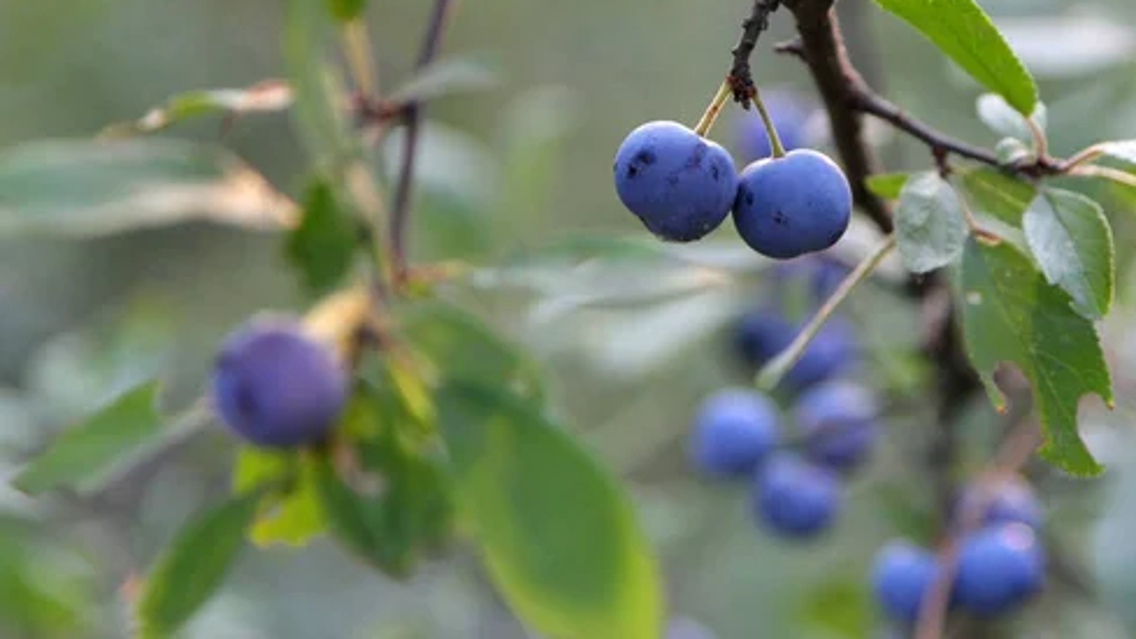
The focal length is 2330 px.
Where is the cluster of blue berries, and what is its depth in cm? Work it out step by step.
Location: (751, 196)
Endpoints: (614, 166), (851, 210)
Size in pixels = √((851 - 614)² + (210 - 166)²) = 241 px
Physical size ≈ 2.1 cm
Distance = focal length · physical size / size in pixels = 2330 · 2.1 / 241 = 20.3 cm
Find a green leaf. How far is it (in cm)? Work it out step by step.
Location: (1032, 345)
Endpoints: (976, 242), (1099, 470)
Size in pixels = √((1099 - 976)² + (470 - 242)²) = 259 px
Physical size ≈ 2.4 cm
Distance = focal length · physical size / size in pixels = 2330 · 2.4 / 259 = 21.6 cm
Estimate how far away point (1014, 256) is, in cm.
21.8
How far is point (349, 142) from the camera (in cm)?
27.8
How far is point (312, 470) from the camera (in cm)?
28.2
